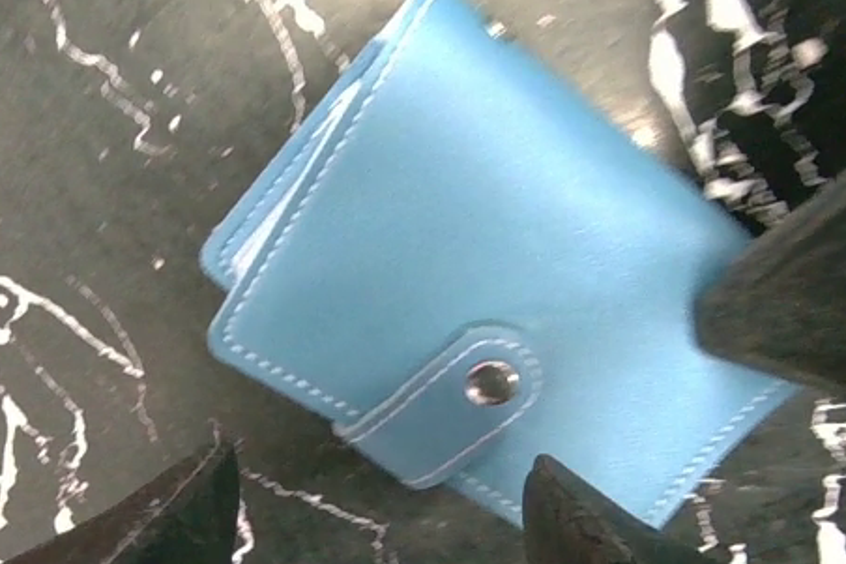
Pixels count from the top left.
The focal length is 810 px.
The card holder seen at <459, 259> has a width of 10.8 centimeters.
